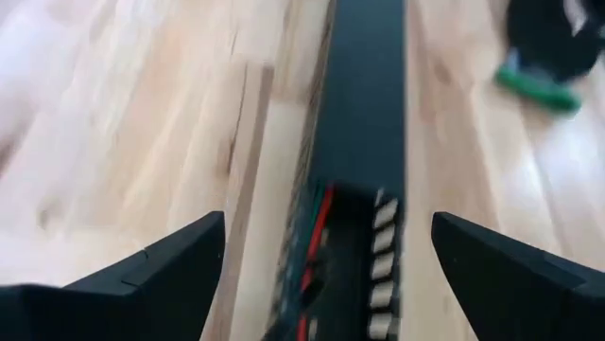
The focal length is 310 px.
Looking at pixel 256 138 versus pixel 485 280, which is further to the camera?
pixel 256 138

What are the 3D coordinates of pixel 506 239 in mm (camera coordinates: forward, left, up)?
(82, -54, -18)

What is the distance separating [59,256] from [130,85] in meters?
0.107

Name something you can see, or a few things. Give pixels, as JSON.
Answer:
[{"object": "cables", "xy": [317, 236]}]

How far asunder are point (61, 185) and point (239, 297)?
110 mm

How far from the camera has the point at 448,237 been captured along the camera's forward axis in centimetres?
9.6

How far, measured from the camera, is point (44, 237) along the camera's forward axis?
14.7 centimetres

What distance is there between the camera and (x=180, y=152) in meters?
0.182

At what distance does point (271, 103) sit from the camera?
213 mm

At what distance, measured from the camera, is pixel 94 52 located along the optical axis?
7.79 inches

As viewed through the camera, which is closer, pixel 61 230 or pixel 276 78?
pixel 61 230

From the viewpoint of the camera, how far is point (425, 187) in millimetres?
213

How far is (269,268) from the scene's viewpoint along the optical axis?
16.5 cm

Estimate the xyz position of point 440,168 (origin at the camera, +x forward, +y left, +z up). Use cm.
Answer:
(22.3, -9.9, 0.4)

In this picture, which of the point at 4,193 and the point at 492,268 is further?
the point at 4,193

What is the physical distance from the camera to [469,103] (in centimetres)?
26.1

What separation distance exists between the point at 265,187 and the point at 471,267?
12.3cm

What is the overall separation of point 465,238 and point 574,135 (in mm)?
277
